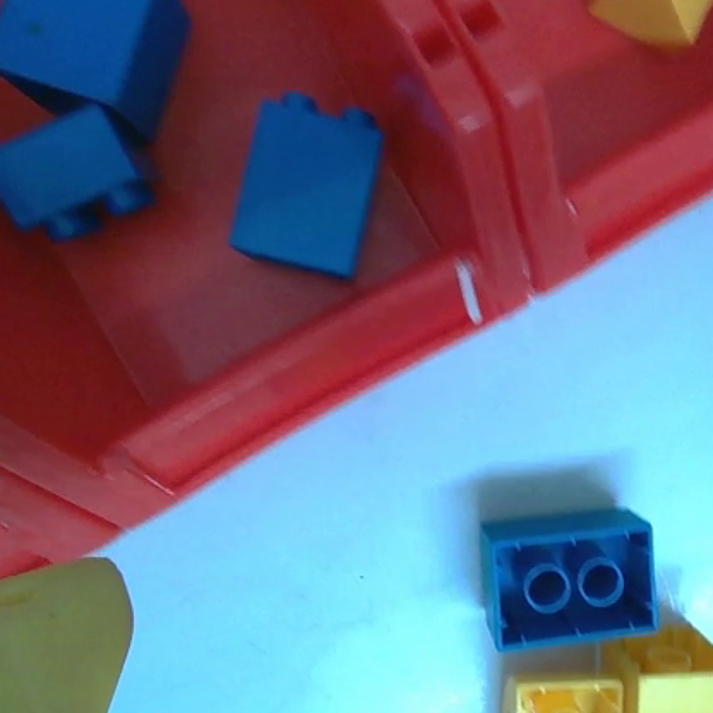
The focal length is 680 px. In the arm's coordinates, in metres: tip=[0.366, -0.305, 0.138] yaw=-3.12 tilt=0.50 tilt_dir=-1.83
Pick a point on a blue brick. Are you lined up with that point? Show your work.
Blue brick: at (302, 215)
Going straight down, the gripper lands at: (408, 466)
Offset right in the picture ≈ -0.029 m
Offset up in the picture ≈ 0.070 m
Picture right, in the arm's axes = (cos(yaw), sin(yaw)) = (cos(-3.12), sin(-3.12)) = (-1.000, -0.022)
Picture up, in the arm's axes = (-sin(yaw), cos(yaw)) = (0.022, -1.000)
Move = offset right × picture right + offset up × picture up = -0.029 × (-1.000, -0.022) + 0.070 × (0.022, -1.000) = (0.031, -0.069) m
Goal = tip + move = (0.366, -0.305) + (0.031, -0.069) = (0.397, -0.374) m
Length of the move = √(0.031² + (-0.069)²) = 0.076 m
Lined up (within 0.02 m)? 0.076 ≥ 0.02, so no
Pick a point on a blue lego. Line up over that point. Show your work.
Blue lego: at (568, 578)
Going straight down, the gripper lands at: (408, 466)
Offset right in the picture ≈ 0.043 m
Offset up in the picture ≈ -0.031 m
Picture right, in the arm's axes = (cos(yaw), sin(yaw)) = (cos(-3.12), sin(-3.12)) = (-1.000, -0.022)
Picture up, in the arm's axes = (-sin(yaw), cos(yaw)) = (0.022, -1.000)
Move = offset right × picture right + offset up × picture up = 0.043 × (-1.000, -0.022) + (-0.031) × (0.022, -1.000) = (-0.044, 0.030) m
Goal = tip + move = (0.366, -0.305) + (-0.044, 0.030) = (0.322, -0.275) m
Length of the move = √((-0.044)² + 0.030²) = 0.053 m
Lined up to begin with (within 0.02 m)? 0.053 ≥ 0.02, so no
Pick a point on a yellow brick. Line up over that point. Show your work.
Yellow brick: at (683, 689)
Going straight down, the gripper lands at: (408, 466)
Offset right in the picture ≈ 0.073 m
Offset up in the picture ≈ -0.061 m
Picture right, in the arm's axes = (cos(yaw), sin(yaw)) = (cos(-3.12), sin(-3.12)) = (-1.000, -0.022)
Picture up, in the arm's axes = (-sin(yaw), cos(yaw)) = (0.022, -1.000)
Move = offset right × picture right + offset up × picture up = 0.073 × (-1.000, -0.022) + (-0.061) × (0.022, -1.000) = (-0.074, 0.059) m
Goal = tip + move = (0.366, -0.305) + (-0.074, 0.059) = (0.292, -0.246) m
Length of the move = √((-0.074)² + 0.059²) = 0.095 m
Lined up to begin with (within 0.02 m)? 0.095 ≥ 0.02, so no
